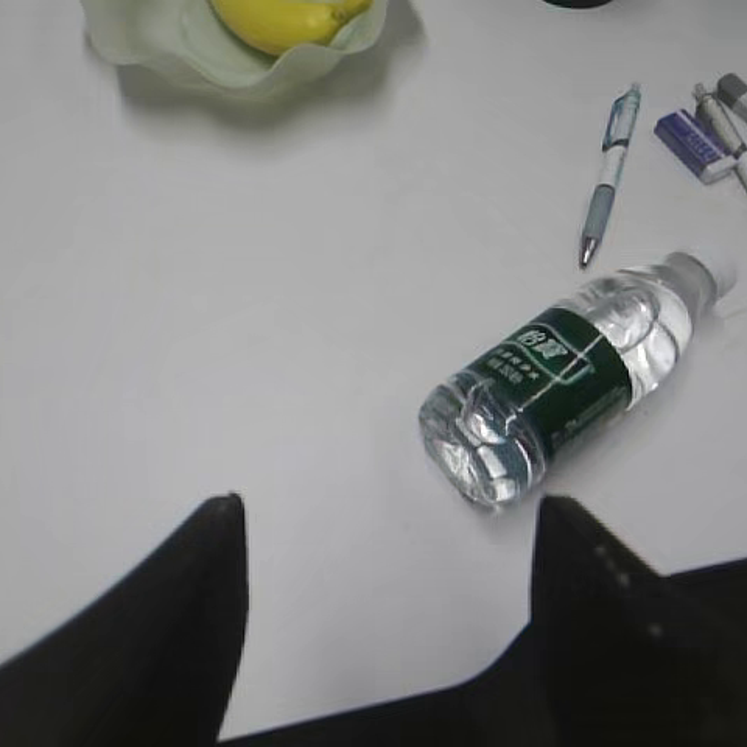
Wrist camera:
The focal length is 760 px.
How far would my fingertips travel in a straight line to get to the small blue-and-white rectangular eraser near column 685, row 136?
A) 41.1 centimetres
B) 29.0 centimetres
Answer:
A
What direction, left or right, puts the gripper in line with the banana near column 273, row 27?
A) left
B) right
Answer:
A
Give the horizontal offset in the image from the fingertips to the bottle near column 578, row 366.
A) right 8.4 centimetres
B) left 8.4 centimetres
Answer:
A
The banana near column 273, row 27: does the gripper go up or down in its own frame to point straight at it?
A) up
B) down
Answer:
A
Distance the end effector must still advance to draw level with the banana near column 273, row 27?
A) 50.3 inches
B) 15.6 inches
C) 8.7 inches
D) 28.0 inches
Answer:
B
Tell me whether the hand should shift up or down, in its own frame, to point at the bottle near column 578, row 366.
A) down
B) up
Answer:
A
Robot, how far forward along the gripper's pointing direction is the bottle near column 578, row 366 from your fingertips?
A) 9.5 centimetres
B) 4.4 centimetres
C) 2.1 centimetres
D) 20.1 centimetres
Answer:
D
